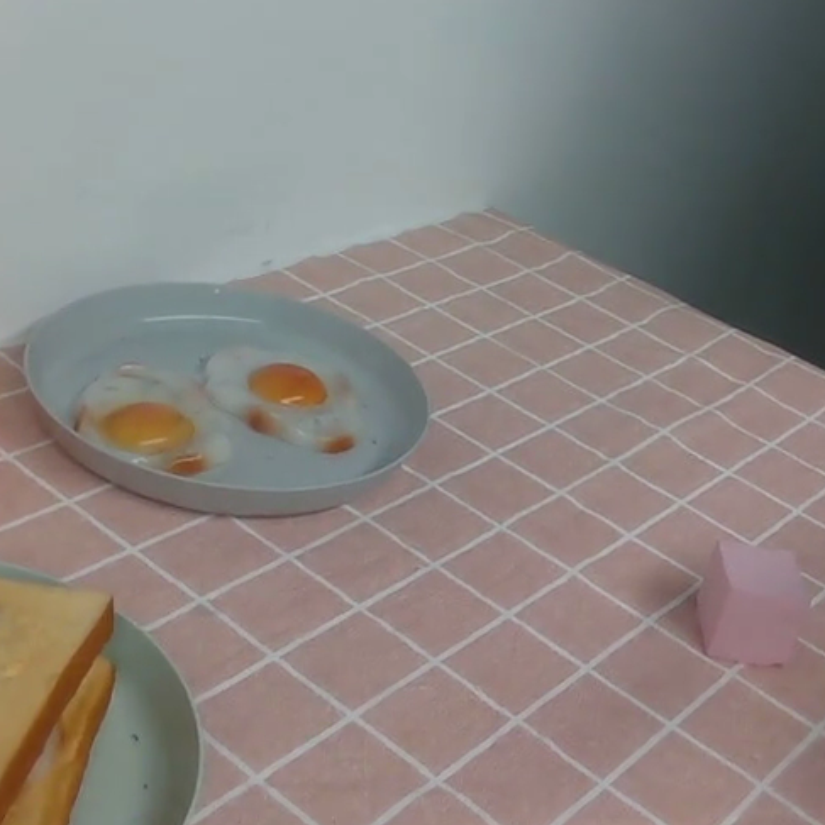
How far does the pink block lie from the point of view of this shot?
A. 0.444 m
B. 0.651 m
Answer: B. 0.651 m
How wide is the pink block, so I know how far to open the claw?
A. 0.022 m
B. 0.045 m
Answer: B. 0.045 m
